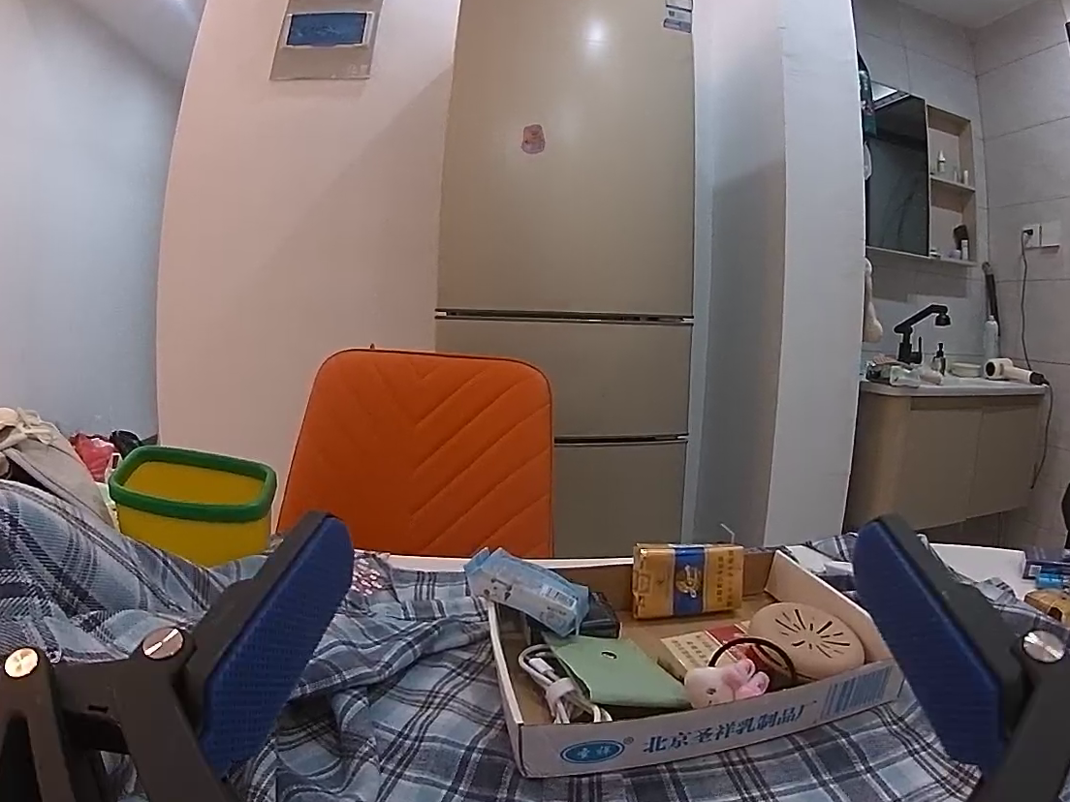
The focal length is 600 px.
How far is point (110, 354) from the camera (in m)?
2.41
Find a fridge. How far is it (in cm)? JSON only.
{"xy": [565, 201], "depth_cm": 114.8}
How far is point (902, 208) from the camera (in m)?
1.83
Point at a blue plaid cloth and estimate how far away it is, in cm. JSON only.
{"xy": [388, 791], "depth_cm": 21.4}
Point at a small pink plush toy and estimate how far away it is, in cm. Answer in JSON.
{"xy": [733, 682], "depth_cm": 28.0}
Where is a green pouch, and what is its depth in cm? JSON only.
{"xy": [613, 673], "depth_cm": 30.8}
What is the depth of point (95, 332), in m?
2.29
